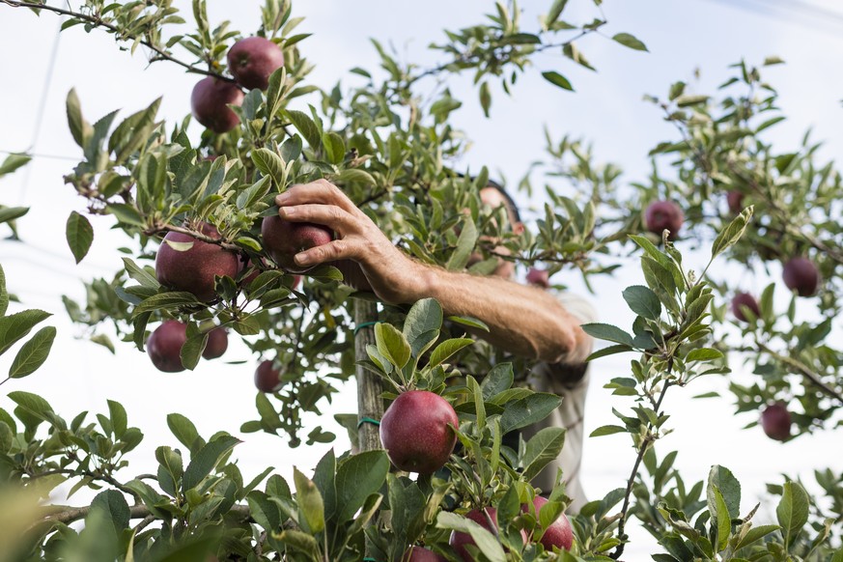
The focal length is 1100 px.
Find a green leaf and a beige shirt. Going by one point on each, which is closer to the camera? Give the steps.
Green leaf: pixel (359, 481), depth: about 88.1 cm
Beige shirt: pixel (564, 412), depth: about 173.6 cm
Compare the depths: 88.1 < 173.6
Answer: green leaf
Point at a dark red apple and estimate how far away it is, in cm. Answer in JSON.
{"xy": [194, 264], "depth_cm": 99.3}
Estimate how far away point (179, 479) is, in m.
0.999
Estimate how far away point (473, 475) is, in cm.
96.9
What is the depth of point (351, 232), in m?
1.042
